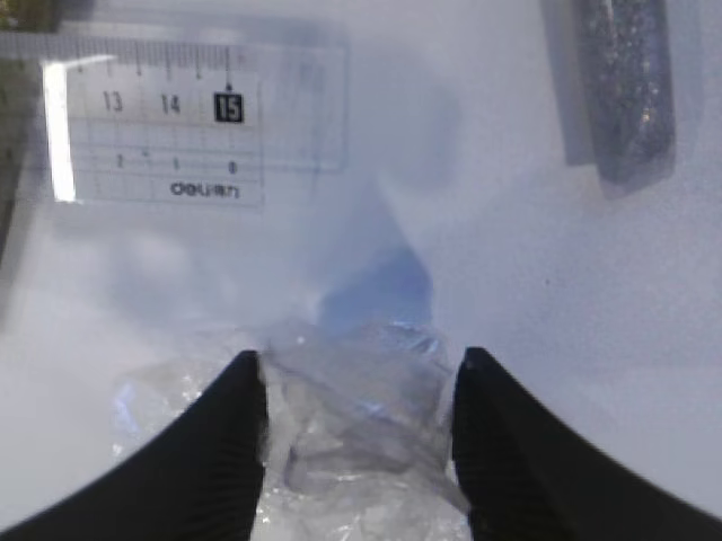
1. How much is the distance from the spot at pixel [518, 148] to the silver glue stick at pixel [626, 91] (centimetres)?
2.2
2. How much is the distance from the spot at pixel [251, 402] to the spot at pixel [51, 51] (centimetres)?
7.1
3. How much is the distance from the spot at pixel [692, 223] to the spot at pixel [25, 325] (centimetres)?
15.5
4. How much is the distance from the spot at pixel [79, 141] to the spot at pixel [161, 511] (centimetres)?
7.3
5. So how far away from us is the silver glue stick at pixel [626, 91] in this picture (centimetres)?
9.7
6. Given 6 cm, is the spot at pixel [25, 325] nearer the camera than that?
no
